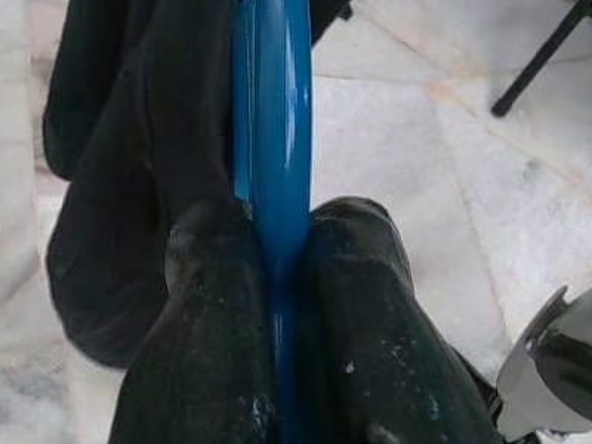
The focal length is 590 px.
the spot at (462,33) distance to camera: 983 millimetres.
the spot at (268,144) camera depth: 87 millimetres.
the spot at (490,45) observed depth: 979 millimetres.
